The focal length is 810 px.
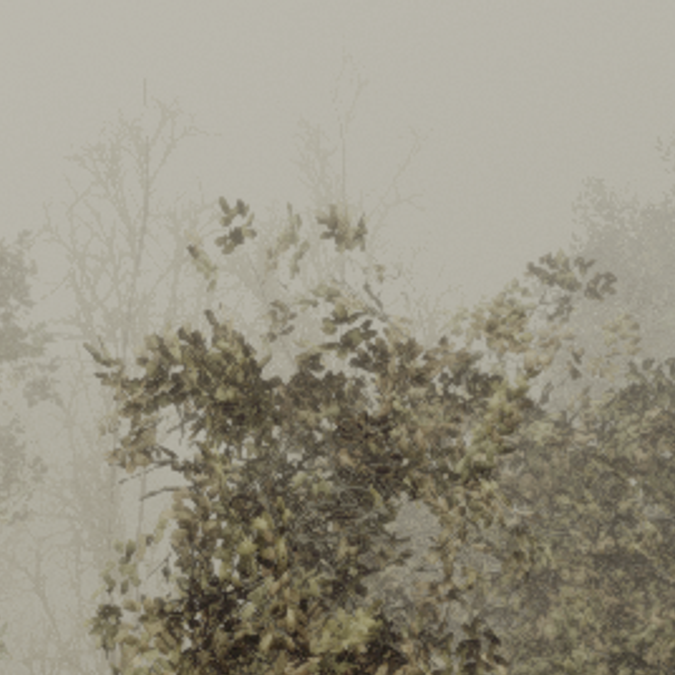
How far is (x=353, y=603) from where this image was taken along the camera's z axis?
612 centimetres

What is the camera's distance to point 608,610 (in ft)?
28.2

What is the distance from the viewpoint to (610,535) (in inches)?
343

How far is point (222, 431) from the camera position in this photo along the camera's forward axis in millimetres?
4732

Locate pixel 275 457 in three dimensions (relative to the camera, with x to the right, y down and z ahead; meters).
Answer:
(-0.48, 0.84, 6.10)

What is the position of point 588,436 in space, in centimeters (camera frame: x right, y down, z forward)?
(248, 93, 842)

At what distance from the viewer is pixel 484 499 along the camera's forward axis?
210 inches

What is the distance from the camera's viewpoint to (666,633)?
811 cm

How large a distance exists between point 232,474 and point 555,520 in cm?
406

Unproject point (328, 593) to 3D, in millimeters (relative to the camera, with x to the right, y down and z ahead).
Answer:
(-85, 1724, 5861)

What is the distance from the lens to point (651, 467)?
832 centimetres

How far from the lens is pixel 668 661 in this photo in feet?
27.1

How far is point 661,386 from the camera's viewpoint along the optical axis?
8.70 metres
